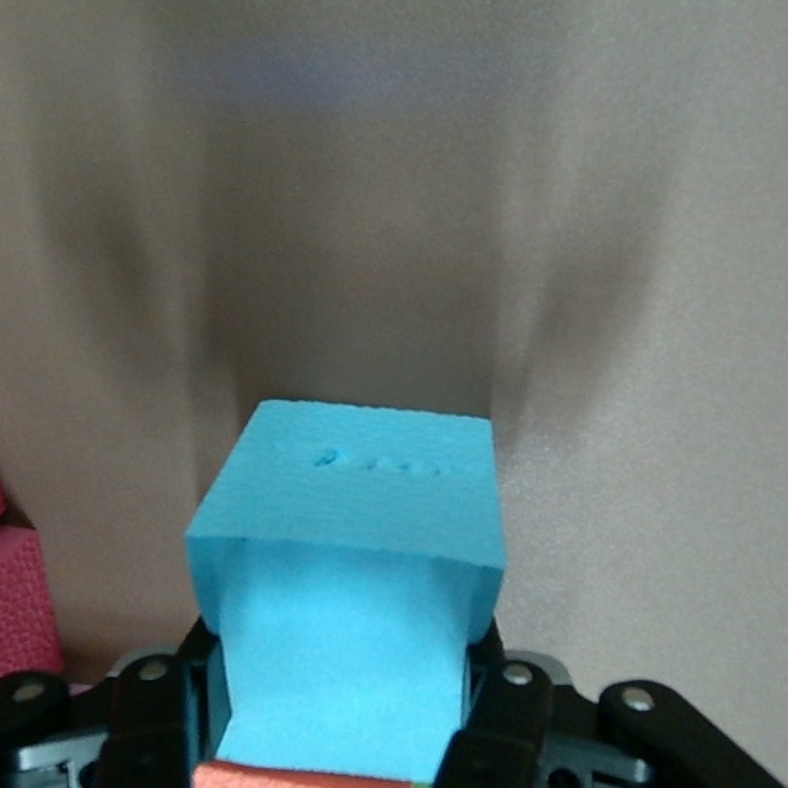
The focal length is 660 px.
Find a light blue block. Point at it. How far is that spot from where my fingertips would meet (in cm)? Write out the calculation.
Where the fingertips would meet: at (352, 637), depth ≈ 16.4 cm
Light blue block: at (345, 542), depth ≈ 11.6 cm
Ahead = object depth - fingertip depth = 11.6 - 16.4 = -4.8 cm
Right of the fingertips ≈ 0.2 cm
Down from the fingertips ≈ -3.5 cm
Distance = sqrt(ahead^2 + right^2 + down^2) = sqrt((-4.8)^2 + 0.2^2 + (-3.5)^2) = 5.9 cm
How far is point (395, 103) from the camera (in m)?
0.139
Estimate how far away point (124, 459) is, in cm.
18.7
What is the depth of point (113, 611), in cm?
21.2
